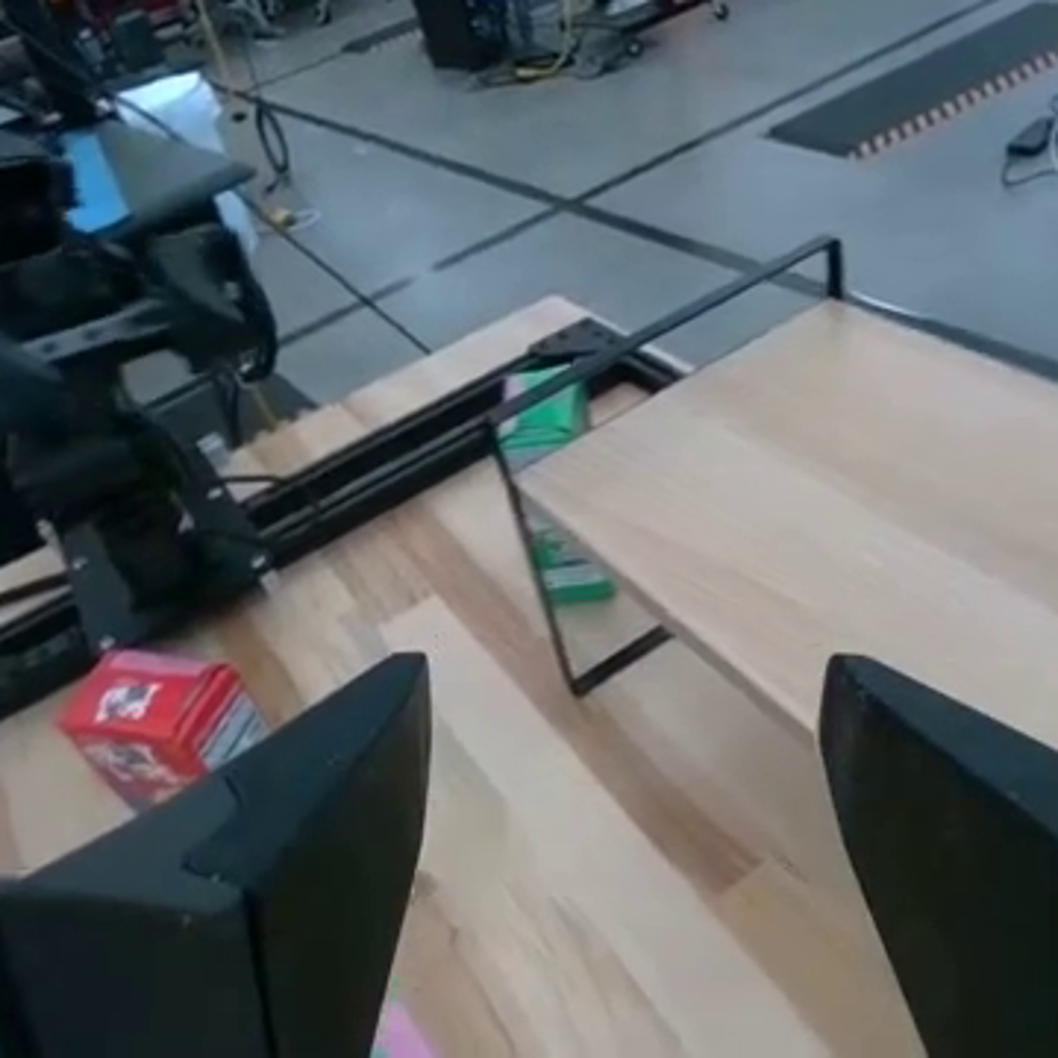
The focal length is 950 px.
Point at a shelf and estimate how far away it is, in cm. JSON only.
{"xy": [974, 559], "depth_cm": 33.3}
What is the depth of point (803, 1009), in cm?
37.4
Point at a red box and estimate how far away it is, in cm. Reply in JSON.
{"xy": [157, 721], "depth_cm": 40.2}
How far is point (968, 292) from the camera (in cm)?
251.6
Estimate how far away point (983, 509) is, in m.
0.35
